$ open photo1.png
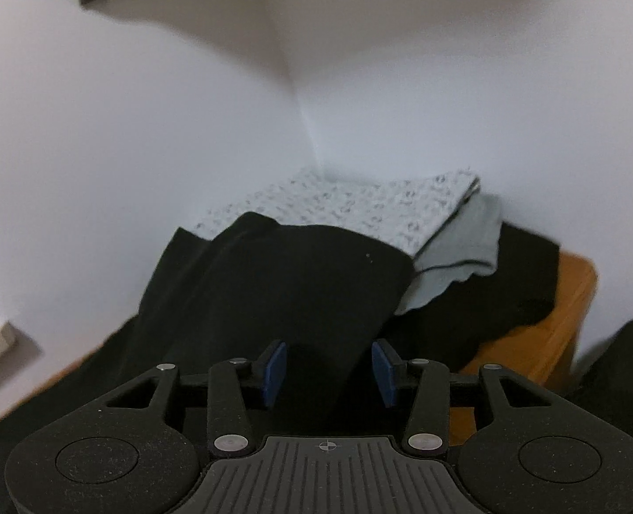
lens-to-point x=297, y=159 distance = 0.52 m
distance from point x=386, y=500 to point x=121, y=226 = 0.51 m
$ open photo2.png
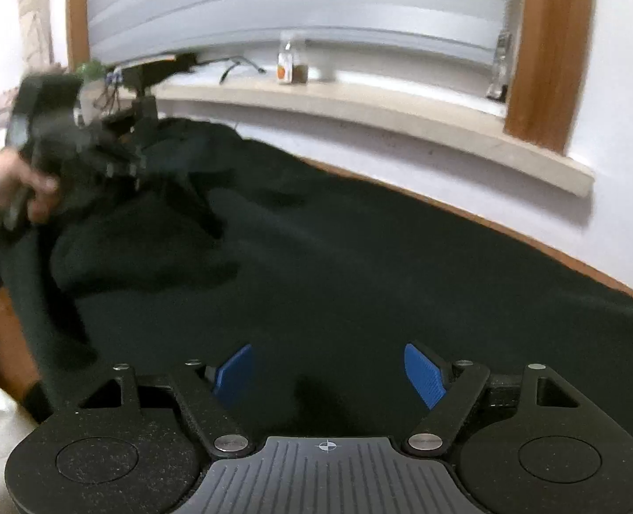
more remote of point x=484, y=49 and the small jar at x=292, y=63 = The small jar at x=292, y=63
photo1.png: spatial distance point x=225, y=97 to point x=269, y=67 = 0.08 m
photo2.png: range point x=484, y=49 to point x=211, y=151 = 0.39 m
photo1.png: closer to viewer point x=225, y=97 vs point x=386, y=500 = Point x=386, y=500
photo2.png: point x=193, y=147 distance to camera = 0.45 m
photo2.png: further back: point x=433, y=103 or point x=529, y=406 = Point x=433, y=103
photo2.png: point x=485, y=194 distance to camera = 0.35 m
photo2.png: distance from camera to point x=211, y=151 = 0.44 m
